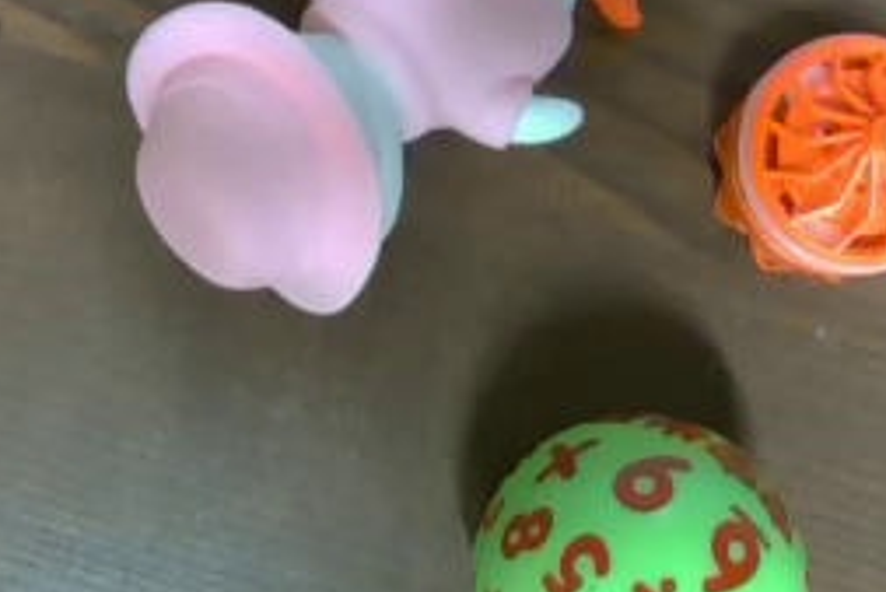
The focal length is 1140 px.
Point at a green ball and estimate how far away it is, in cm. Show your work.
Position in the image: (639, 555)
Edges: (478, 583), (807, 583)
Apparent size = 807 - 478 = 329 px
Real size: about 6.1 cm
Distance from the camera = focal length * real size / apparent size = 1140 * 6.1 / 329 = 21.1 cm
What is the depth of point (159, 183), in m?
0.221
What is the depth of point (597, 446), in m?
0.217
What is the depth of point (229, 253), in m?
0.219
